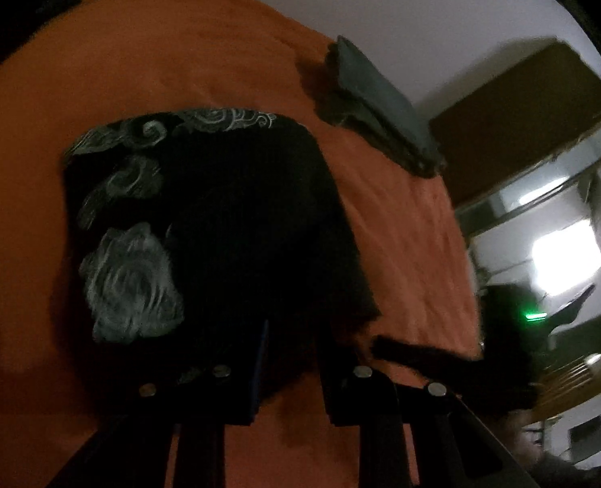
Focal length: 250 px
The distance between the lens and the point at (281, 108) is 31 cm.
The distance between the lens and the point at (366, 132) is 39 cm.
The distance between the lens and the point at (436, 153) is 48 cm.
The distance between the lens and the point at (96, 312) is 10 cm.
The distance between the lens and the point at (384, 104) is 39 cm.
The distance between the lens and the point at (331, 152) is 32 cm.
